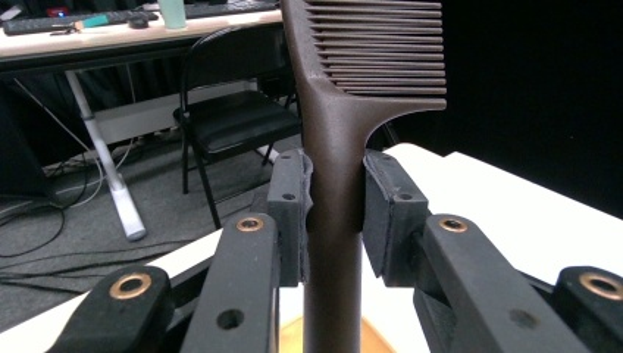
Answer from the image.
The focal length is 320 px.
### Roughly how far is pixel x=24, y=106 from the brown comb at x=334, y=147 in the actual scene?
Roughly 180.6 cm.

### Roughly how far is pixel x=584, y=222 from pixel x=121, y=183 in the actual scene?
Roughly 165.4 cm.

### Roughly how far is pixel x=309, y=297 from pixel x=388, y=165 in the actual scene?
Roughly 5.2 cm.

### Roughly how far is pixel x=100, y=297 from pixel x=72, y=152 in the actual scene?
Roughly 194.7 cm.

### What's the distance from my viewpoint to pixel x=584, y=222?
It's roughly 40.4 cm from the lens.

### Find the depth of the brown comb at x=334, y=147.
About 10.1 cm.

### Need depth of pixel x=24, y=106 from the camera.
It's 137.0 cm away.

